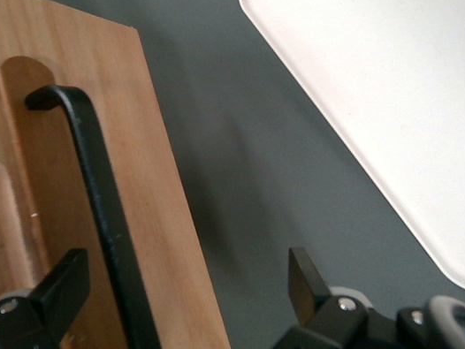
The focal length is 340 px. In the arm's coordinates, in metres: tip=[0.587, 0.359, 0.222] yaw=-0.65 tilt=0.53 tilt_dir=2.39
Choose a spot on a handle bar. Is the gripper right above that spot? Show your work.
Handle bar: at (102, 190)
Going straight down, the gripper lands at: (311, 170)
Gap right in the picture ~ -0.032 m
Gap up in the picture ~ 0.031 m, after correcting for the viewing angle (in raw pixels, the point is below the landing spot)
Picture right, in the arm's axes = (cos(yaw), sin(yaw)) = (cos(-0.65), sin(-0.65)) = (0.796, -0.605)
Picture up, in the arm's axes = (-sin(yaw), cos(yaw)) = (0.605, 0.796)
Move = gap right * picture right + gap up * picture up = -0.032 * (0.796, -0.605) + 0.031 * (0.605, 0.796) = (-0.007, 0.044) m
New position = tip + move = (0.587, 0.359) + (-0.007, 0.044) = (0.580, 0.403) m
Distance to move = sqrt((-0.007)**2 + 0.044**2) = 0.045 m
Lined up (within 0.02 m)? 0.045 >= 0.02, so no
